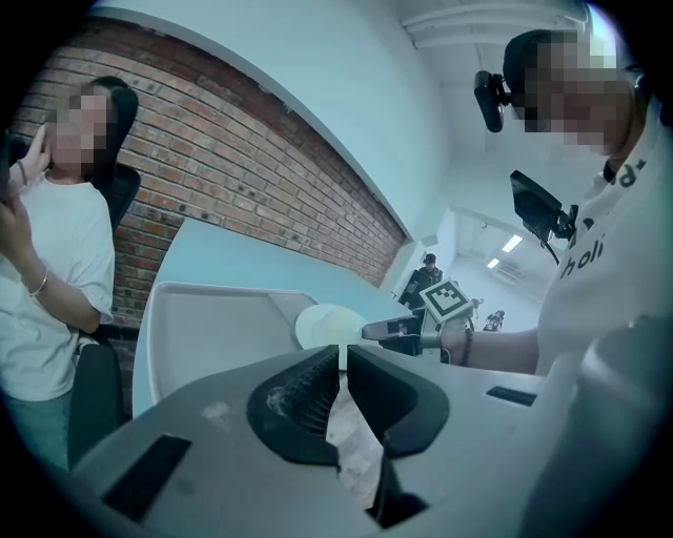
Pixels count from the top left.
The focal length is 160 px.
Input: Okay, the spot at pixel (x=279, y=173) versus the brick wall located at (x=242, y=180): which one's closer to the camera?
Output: The brick wall located at (x=242, y=180) is nearer.
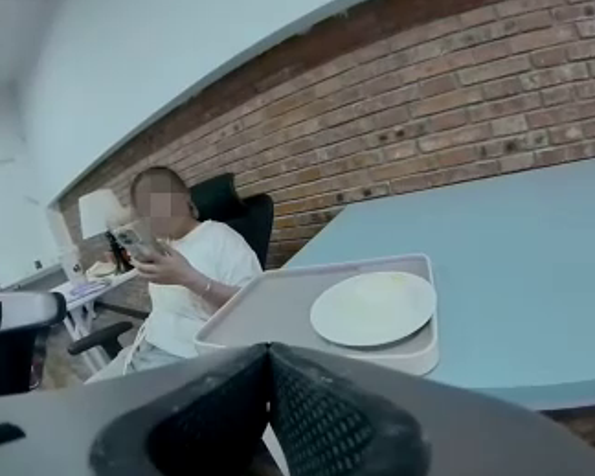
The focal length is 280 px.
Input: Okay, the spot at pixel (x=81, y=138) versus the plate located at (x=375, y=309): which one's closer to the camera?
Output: The plate located at (x=375, y=309) is nearer.
